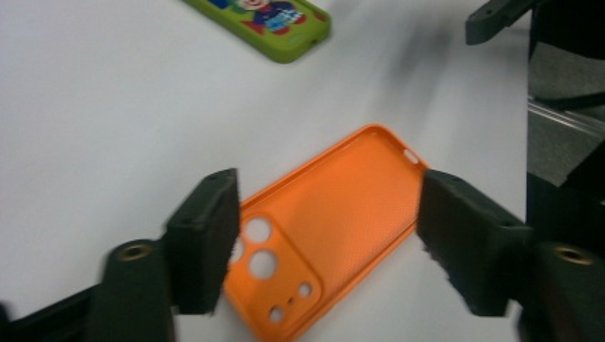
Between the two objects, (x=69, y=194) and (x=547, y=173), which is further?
(x=547, y=173)

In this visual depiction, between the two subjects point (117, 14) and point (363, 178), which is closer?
point (363, 178)

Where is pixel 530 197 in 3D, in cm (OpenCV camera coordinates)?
(22.9, 2.6, 30.9)

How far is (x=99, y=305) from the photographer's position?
5.2cm

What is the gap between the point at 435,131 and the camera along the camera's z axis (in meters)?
0.24

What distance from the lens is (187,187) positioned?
196mm

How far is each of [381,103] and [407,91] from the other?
0.03 metres

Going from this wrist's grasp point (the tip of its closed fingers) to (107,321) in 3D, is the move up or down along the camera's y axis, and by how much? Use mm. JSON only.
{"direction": "down", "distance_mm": 17}

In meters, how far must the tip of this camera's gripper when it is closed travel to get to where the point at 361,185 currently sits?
0.10

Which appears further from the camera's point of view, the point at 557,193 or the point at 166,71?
the point at 557,193

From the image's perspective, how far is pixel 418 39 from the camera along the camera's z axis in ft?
0.98

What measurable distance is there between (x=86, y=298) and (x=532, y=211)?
36.2 cm

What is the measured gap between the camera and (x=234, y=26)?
266 mm

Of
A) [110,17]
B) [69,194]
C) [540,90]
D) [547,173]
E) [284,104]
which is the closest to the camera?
[69,194]

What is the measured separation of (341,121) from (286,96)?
4.8 centimetres

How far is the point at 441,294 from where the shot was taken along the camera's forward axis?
0.18 metres

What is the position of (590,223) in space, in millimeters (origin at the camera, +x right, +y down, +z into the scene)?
(281, 51, 301)

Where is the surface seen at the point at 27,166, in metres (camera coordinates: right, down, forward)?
(-0.171, -0.003, 0.191)

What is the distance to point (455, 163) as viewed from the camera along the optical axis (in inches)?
9.11

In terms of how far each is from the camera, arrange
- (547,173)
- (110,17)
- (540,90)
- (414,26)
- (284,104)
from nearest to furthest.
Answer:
(284,104) < (110,17) < (414,26) < (547,173) < (540,90)

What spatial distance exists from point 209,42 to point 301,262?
201mm

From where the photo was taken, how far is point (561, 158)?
43.66 inches

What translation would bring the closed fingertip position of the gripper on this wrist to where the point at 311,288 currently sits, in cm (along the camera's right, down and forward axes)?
(-0.4, 5.8, 5.9)

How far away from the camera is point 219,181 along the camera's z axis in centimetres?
9.1

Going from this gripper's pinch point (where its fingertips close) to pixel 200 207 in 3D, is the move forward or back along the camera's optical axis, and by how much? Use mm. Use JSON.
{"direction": "back", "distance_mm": 38}

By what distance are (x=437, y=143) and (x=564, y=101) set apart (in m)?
1.33

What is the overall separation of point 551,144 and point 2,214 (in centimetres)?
145.0
